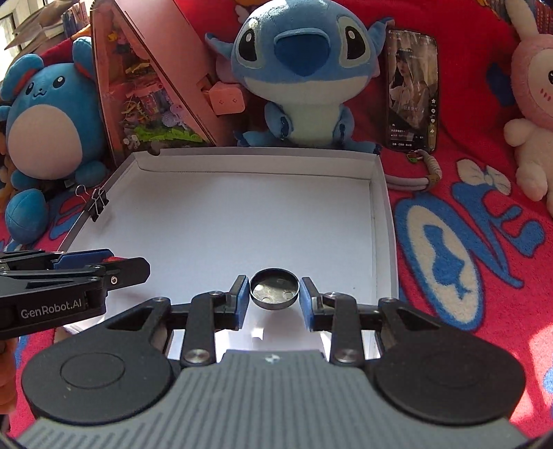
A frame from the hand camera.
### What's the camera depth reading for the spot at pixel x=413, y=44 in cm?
23.1 cm

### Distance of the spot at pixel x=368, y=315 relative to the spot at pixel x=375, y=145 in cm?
21.9 cm

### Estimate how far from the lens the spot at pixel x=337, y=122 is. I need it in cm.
25.1 cm

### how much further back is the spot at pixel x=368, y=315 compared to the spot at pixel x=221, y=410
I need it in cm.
4.6 cm

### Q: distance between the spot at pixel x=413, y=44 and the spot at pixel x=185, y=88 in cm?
28.2 cm

